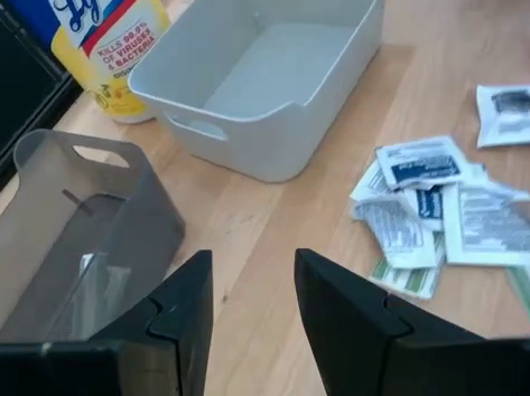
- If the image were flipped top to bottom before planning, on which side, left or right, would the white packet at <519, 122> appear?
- right
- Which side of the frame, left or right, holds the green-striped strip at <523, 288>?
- right
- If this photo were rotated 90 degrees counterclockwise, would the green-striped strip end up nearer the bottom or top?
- top
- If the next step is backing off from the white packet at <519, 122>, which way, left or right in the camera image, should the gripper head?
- left
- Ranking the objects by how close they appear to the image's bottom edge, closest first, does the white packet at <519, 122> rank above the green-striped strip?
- no
